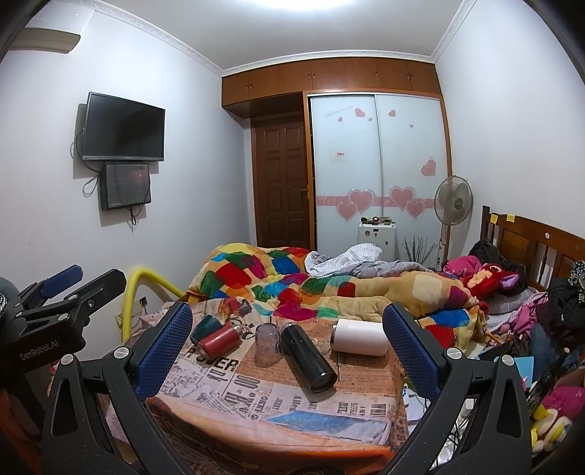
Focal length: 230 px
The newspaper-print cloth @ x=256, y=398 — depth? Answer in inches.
15.5
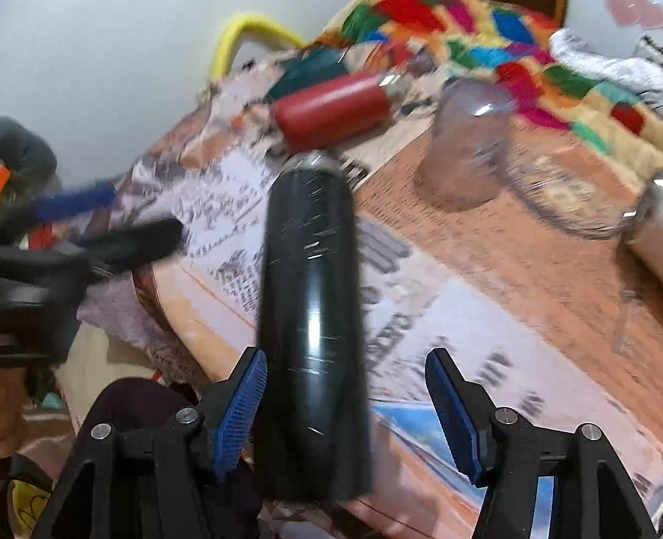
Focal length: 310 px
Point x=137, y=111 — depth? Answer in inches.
36.3
